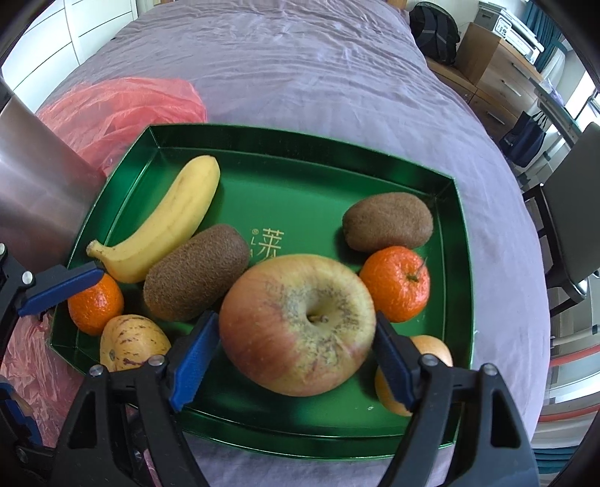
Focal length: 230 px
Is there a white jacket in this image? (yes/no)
No

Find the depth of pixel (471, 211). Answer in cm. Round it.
18 cm

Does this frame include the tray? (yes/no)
Yes

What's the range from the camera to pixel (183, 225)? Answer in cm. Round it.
14 cm

